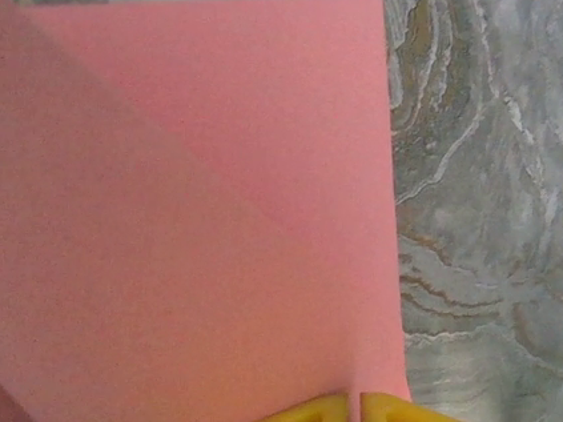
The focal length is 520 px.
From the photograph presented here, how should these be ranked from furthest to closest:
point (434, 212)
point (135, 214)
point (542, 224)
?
point (542, 224) > point (434, 212) > point (135, 214)

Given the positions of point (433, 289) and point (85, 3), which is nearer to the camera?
point (85, 3)

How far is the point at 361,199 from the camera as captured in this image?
3.10 inches

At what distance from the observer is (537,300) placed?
13.3 cm

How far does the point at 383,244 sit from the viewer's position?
8.5cm

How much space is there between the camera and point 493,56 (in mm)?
103

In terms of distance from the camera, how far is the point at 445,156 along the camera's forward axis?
100 mm

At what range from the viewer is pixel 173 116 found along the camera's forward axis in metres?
0.060

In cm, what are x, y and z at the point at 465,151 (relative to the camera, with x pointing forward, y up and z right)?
(10.3, 1.2, 3.8)

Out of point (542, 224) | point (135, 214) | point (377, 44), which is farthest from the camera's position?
point (542, 224)

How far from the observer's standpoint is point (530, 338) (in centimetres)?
13.4

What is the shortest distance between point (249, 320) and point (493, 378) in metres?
0.087

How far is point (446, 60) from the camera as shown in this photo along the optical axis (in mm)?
95

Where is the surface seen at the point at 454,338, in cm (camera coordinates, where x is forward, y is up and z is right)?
(11.3, -2.9, 3.9)

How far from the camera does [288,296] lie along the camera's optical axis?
7.0cm

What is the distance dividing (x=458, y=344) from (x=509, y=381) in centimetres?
3.1

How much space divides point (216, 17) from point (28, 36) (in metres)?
0.023

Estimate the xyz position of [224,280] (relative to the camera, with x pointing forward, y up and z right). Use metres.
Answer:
(0.064, -0.008, -0.007)

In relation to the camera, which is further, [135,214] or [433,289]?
[433,289]

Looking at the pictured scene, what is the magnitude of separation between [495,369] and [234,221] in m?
0.095
